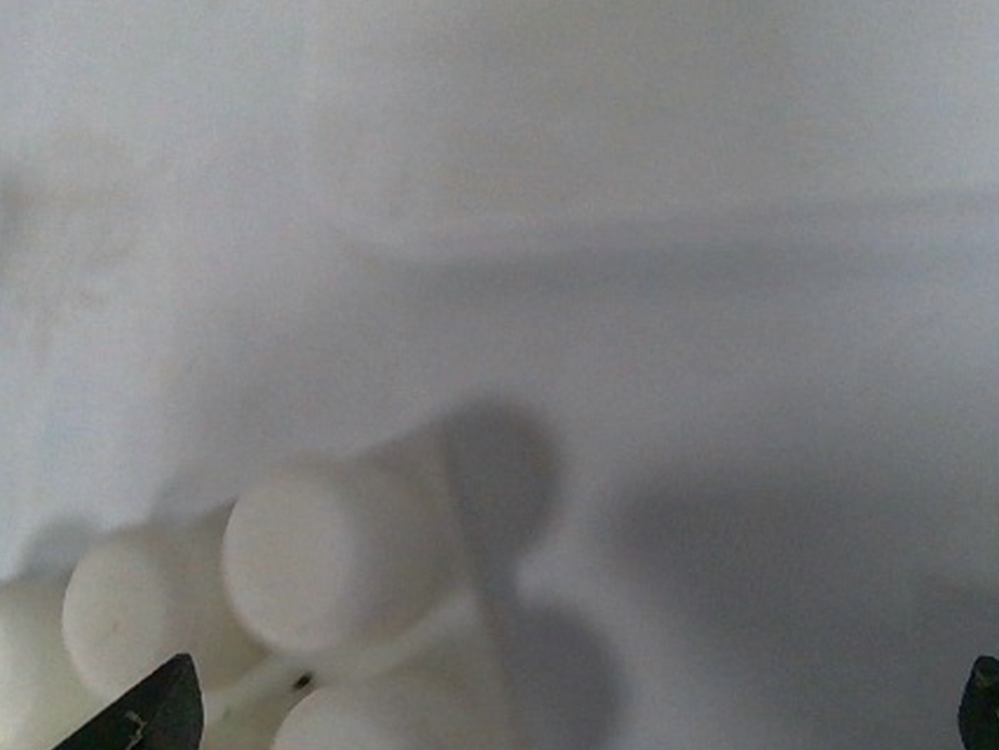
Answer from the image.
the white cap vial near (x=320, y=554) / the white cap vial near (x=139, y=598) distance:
28 mm
